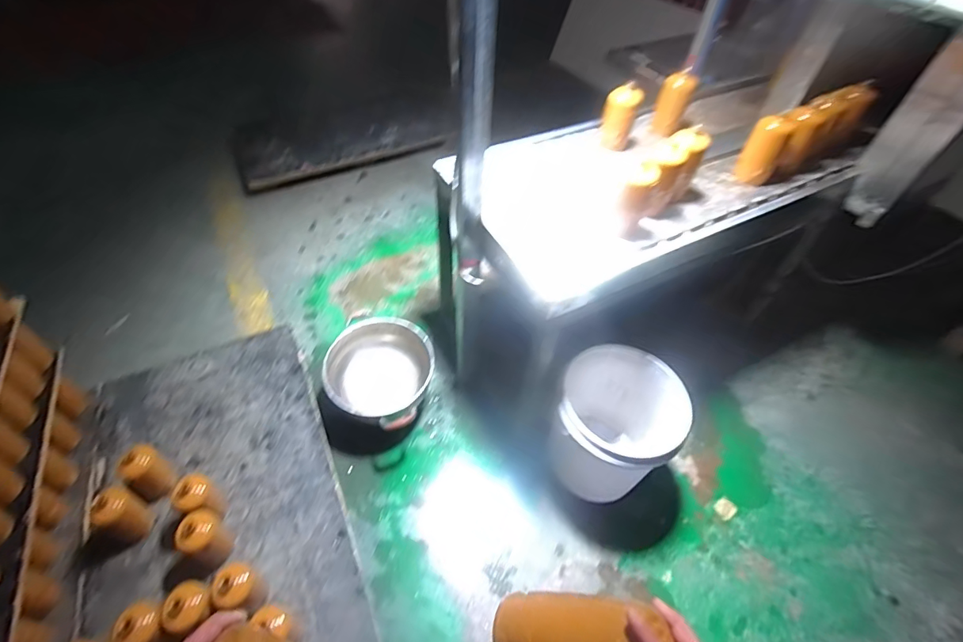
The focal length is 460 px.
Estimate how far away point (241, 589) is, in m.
0.965
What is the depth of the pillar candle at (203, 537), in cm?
107.5
